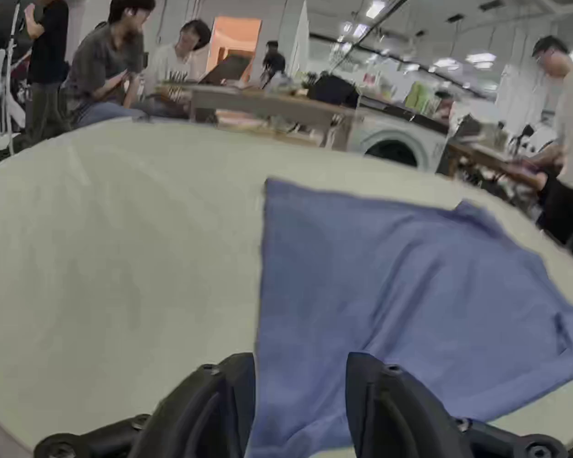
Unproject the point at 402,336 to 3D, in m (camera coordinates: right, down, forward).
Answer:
(0.114, 0.106, 0.228)

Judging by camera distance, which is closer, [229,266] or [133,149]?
[229,266]

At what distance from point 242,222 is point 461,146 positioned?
1.503m

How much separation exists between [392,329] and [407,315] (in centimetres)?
3.2

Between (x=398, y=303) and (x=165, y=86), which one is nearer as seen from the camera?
(x=398, y=303)

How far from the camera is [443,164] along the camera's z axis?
138.3 centimetres

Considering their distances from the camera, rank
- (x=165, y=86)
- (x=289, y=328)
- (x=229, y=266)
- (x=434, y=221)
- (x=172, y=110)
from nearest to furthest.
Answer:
(x=289, y=328) < (x=229, y=266) < (x=434, y=221) < (x=165, y=86) < (x=172, y=110)

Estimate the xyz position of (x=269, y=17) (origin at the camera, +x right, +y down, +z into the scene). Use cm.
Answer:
(-43.6, -479.4, 465.3)

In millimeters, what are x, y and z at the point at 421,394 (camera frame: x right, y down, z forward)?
(44, 54, 66)

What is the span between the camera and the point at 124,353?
164 millimetres

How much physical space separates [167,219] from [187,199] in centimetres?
7.0

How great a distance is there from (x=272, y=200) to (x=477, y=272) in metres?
0.368

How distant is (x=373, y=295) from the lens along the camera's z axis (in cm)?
27.5

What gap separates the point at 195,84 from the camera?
1.024m

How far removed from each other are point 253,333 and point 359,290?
0.427ft

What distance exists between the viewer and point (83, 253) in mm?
243

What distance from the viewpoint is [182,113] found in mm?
1315

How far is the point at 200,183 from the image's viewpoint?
452 mm

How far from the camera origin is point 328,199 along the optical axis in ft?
1.532

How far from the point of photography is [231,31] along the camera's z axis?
486.6 centimetres

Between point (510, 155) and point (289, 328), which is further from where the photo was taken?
point (510, 155)

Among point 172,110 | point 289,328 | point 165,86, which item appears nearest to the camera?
point 289,328

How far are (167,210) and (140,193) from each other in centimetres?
8.1
